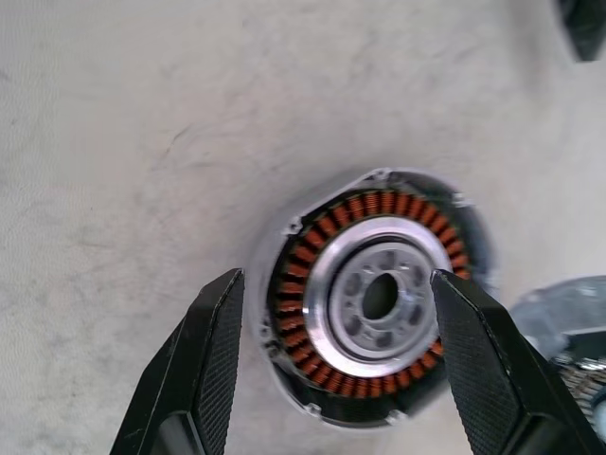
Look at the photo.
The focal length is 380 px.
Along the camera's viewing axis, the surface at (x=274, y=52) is 5.5 inches out.
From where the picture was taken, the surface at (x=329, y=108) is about 5.8 inches away.
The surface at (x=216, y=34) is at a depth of 5.2 inches.
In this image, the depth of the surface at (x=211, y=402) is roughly 2.8 inches.
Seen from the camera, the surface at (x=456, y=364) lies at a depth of 3.5 inches.
